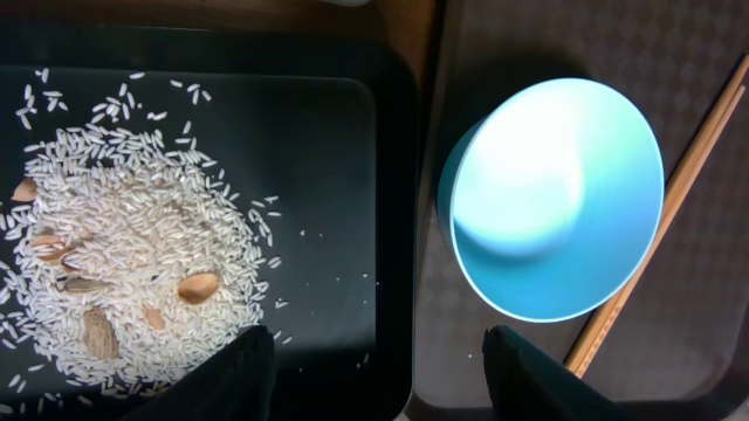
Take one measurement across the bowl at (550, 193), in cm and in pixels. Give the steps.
Actual span ~ 12.3 cm
Edges: (463, 271), (650, 129)
Span in pixels = sqrt((650 - 463)**2 + (271 - 129)**2) = 235 px
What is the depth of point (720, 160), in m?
0.263
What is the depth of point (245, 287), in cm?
20.0
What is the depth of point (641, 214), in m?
0.206
